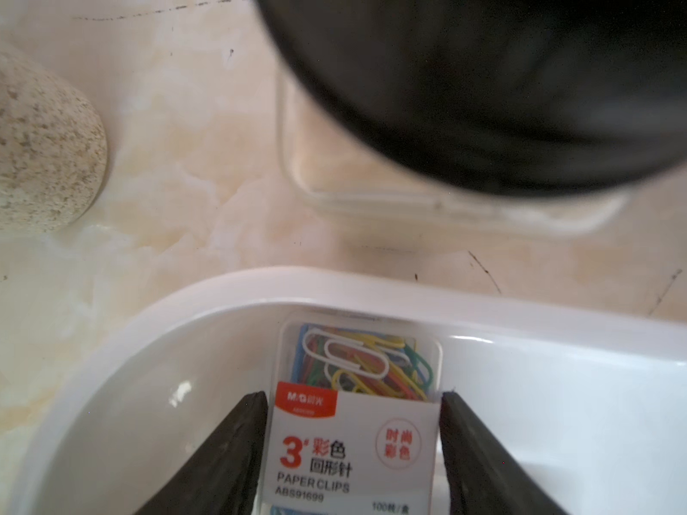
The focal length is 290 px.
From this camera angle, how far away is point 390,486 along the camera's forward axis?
0.080 m

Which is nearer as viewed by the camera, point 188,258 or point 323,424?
point 323,424

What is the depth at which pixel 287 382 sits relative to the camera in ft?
0.270

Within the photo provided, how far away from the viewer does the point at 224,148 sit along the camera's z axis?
0.368 ft

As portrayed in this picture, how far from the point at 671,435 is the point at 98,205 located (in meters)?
0.223

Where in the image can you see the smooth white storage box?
[244,290]

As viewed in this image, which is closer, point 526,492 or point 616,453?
point 526,492

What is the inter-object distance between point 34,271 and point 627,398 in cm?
22.4

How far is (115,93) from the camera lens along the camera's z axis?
115 millimetres

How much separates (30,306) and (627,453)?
22.6 centimetres

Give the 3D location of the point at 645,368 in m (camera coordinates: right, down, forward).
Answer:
(0.104, 0.035, 0.099)

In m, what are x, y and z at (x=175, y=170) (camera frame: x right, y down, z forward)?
(-0.066, -0.032, 0.113)

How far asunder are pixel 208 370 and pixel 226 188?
0.209 ft

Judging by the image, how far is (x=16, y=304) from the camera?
115 millimetres

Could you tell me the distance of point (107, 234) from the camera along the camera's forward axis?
0.114m

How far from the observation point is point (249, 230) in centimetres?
11.1

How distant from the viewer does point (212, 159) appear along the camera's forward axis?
0.369 feet
